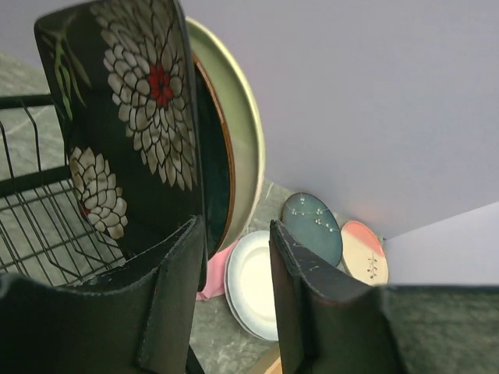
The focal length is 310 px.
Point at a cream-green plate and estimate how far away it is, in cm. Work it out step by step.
Location: (228, 78)
Edge pixels: (219, 40), (246, 225)
Size in pixels = √((246 − 219)² + (225 − 40)²) = 187 px
Actual size ≈ 13.2 cm
Distance = focal length × actual size / size in pixels = 310 × 13.2 / 187 = 21.9 cm
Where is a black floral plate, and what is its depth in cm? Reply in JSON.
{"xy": [117, 56], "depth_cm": 21.4}
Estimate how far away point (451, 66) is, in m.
0.51
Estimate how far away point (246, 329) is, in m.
0.53
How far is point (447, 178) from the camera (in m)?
0.75
